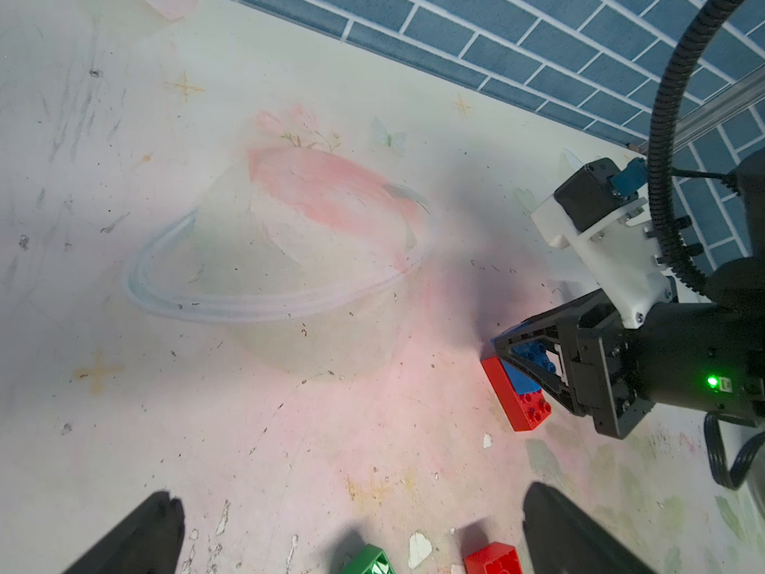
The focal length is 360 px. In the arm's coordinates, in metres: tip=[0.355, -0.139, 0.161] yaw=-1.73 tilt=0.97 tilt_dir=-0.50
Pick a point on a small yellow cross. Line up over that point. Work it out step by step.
Small yellow cross: pixel (99, 371)
Spot straight below the gripper: (242, 478)
Offset right in the picture ≈ -0.085 m
Offset up in the picture ≈ 0.052 m
Picture right, in the arm's axes = (cos(yaw), sin(yaw)) = (cos(-1.73), sin(-1.73)) = (-0.159, -0.987)
Picture up, in the arm's axes = (-sin(yaw), cos(yaw)) = (0.987, -0.159)
Move = offset right * picture right + offset up * picture up = -0.085 * (-0.159, -0.987) + 0.052 * (0.987, -0.159) = (0.065, 0.076) m
Goal = tip + move = (0.355, -0.139) + (0.065, 0.076) = (0.420, -0.063) m
Length of the move = sqrt(0.065^2 + 0.076^2) = 0.100 m
Already lined up (within 0.02 m)? 0.100 >= 0.02, so no
